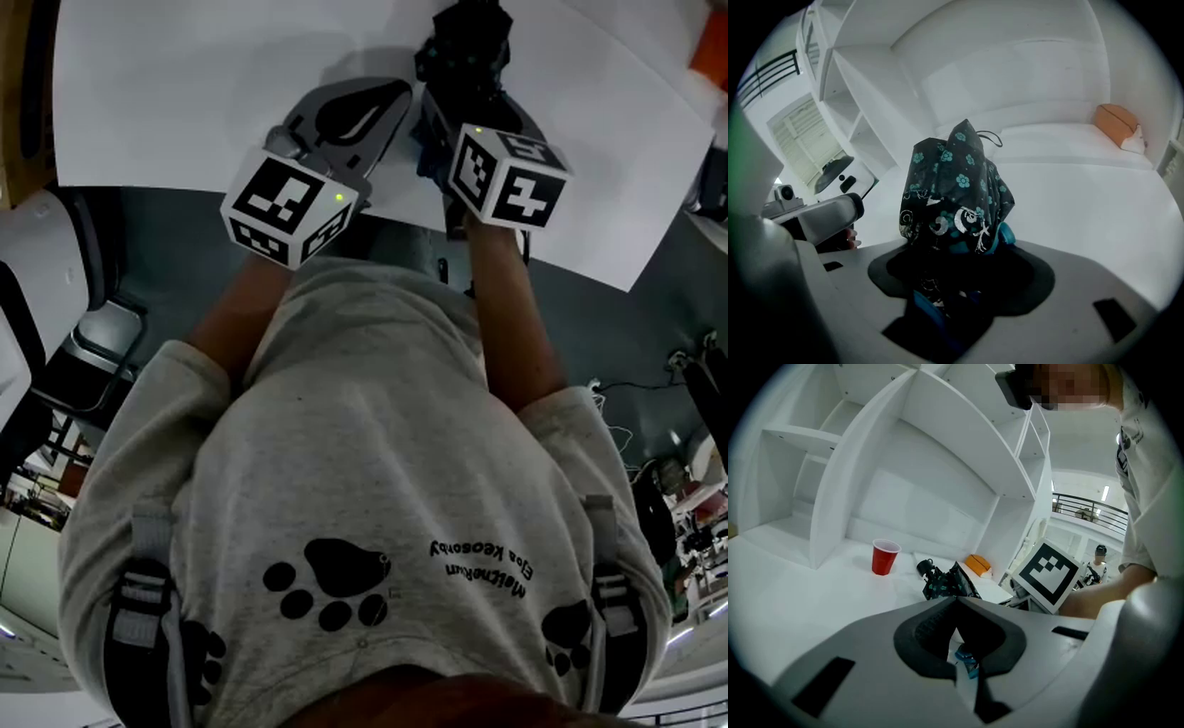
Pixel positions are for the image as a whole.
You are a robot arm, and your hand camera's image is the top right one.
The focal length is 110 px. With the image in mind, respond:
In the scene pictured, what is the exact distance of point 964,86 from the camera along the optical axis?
1.003ft

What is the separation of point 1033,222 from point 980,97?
15.93 inches

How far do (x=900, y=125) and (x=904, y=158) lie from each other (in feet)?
0.39

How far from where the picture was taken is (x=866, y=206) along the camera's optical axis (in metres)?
0.36

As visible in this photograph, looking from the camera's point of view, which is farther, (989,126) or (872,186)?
(872,186)

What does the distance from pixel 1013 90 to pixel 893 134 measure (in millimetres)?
416

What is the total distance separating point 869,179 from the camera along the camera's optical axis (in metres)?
0.85

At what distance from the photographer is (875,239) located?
0.718 ft

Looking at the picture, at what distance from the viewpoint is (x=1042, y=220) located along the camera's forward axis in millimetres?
120

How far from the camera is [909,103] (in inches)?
13.59

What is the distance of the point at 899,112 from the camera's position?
312 mm

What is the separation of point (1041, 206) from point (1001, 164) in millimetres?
128

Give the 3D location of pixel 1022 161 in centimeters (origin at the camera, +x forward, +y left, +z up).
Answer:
(21.0, -14.0, 4.5)

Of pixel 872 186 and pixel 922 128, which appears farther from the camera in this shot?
pixel 872 186

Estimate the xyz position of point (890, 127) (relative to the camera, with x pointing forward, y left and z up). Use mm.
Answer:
(295, 218, 179)

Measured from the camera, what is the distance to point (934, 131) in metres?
0.47

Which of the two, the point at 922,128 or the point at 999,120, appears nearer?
the point at 999,120
